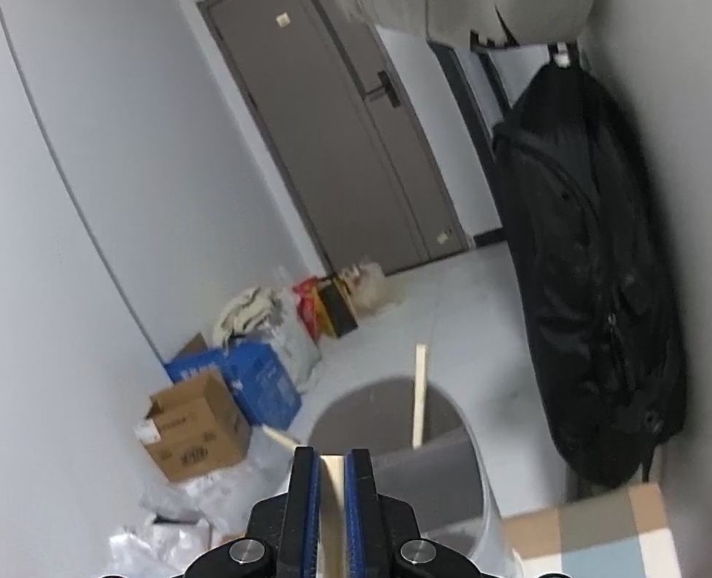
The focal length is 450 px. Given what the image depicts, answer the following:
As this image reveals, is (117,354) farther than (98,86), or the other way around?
(98,86)

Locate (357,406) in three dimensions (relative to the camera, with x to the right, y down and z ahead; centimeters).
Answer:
(0.1, 7.5, 28.2)

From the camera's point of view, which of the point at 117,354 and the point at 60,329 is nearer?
the point at 60,329

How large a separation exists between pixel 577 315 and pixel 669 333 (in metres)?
0.108

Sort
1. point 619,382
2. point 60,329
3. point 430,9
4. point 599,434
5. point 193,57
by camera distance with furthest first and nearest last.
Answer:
point 193,57, point 60,329, point 599,434, point 619,382, point 430,9

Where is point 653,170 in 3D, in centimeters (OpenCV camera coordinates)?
(27.4, -11.8, 34.0)

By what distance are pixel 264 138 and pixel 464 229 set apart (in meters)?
1.238

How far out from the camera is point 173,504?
3.437 feet

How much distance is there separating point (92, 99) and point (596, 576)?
187.1 centimetres

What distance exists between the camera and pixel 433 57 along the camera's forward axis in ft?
6.906

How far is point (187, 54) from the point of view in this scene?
2.096 m

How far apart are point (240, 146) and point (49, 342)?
166.8cm

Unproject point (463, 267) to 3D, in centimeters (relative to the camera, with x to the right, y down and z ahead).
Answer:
(54.8, -11.7, 224.6)

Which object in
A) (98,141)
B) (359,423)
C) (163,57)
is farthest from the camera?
(163,57)

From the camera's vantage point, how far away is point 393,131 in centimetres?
231.5

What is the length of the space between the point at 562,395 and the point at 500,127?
289mm

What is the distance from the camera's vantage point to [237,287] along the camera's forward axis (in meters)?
1.919

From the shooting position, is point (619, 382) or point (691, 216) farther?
point (619, 382)

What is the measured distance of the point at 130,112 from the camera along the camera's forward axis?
1.571 m

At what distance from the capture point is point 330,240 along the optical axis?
2649 millimetres

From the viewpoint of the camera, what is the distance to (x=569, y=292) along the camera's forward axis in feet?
1.202

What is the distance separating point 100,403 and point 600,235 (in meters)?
1.230

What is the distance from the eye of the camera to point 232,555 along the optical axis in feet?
0.213
